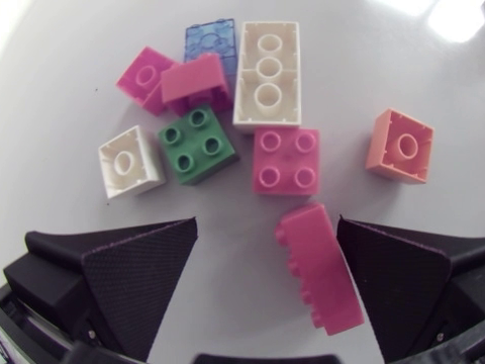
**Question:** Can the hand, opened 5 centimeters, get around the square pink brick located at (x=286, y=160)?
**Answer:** Yep.

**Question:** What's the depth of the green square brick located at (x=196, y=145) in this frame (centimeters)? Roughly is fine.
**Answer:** 11 centimeters.

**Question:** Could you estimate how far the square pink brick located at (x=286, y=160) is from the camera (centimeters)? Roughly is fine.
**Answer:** 11 centimeters.

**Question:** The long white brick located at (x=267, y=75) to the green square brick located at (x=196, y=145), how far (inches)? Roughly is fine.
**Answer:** 2 inches.

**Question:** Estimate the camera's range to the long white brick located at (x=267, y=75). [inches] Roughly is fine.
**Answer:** 5 inches.

